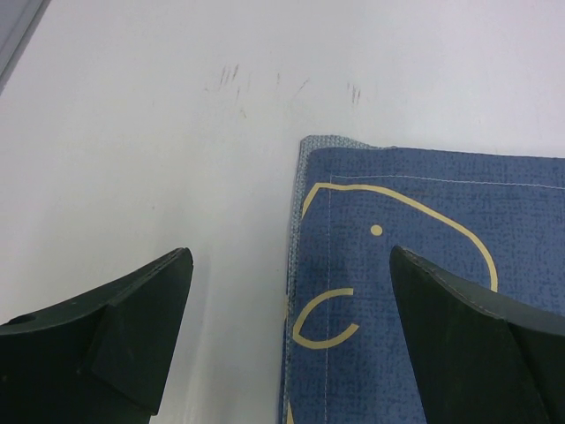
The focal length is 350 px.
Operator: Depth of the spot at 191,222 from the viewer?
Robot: 204 millimetres
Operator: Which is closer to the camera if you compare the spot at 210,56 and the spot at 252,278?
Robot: the spot at 252,278
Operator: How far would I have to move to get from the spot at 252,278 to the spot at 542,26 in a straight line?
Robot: 292 millimetres
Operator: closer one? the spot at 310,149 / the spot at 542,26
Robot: the spot at 310,149
